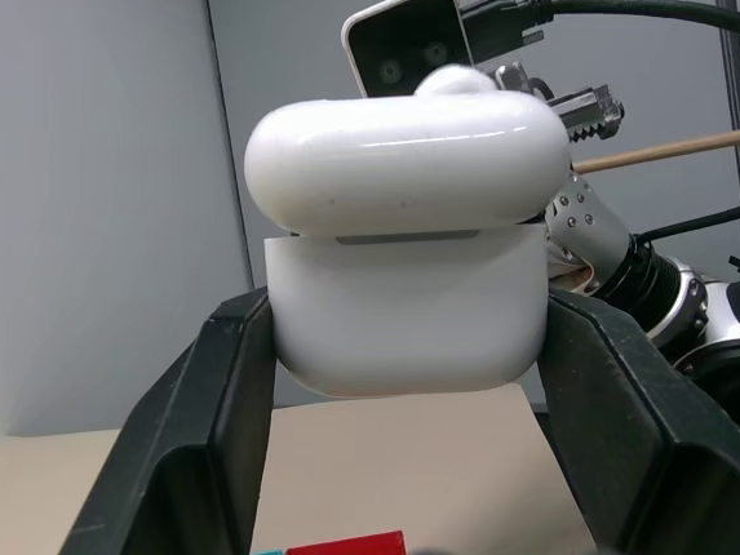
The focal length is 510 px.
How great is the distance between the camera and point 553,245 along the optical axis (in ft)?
0.863

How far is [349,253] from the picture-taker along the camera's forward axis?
87mm

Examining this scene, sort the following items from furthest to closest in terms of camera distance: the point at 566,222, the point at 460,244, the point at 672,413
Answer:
the point at 566,222 → the point at 460,244 → the point at 672,413

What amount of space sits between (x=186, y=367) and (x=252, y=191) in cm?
2.9

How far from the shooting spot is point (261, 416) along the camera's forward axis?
8.3cm

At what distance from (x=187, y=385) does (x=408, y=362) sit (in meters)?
0.038

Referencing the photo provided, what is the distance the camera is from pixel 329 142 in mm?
74

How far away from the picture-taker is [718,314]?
284 mm

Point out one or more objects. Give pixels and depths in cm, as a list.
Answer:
- case [408, 316]: 8.8 cm

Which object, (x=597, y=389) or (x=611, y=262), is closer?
(x=597, y=389)

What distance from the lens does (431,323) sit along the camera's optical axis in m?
0.088

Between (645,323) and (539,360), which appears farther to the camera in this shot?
(645,323)

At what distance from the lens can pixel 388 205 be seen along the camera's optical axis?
7.6 cm

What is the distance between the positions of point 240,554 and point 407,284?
0.048 m

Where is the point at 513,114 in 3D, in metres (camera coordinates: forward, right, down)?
(0.075, 0.021, -0.024)

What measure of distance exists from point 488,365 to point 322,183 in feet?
0.135

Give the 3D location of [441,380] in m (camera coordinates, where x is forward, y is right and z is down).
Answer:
(0.089, 0.012, 0.018)

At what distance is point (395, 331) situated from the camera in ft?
0.289
